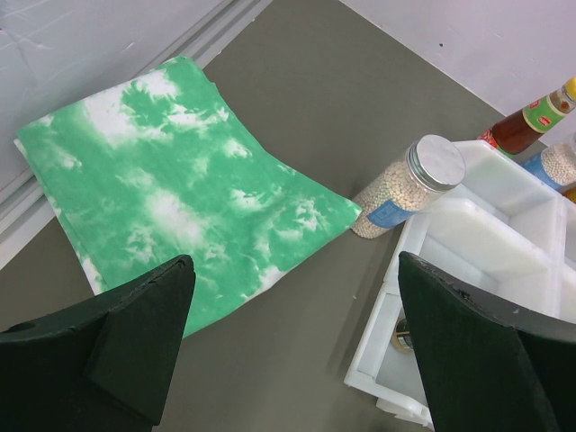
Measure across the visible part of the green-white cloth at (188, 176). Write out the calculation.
True span ≈ 26.2 cm
Edge pixels: (138, 78), (251, 298)
Span in pixels = √((251 - 138)² + (298 - 78)²) = 247 px
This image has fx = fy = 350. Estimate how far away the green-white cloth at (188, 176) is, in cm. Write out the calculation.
Depth = focal length · true span / span in pixels = 350 · 26.2 / 247 = 37.1 cm
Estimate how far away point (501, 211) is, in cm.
54.4
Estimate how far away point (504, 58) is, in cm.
58.6
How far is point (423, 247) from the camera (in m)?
0.470
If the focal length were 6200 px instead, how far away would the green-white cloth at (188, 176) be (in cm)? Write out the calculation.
Depth = focal length · true span / span in pixels = 6200 · 26.2 / 247 = 657.7 cm
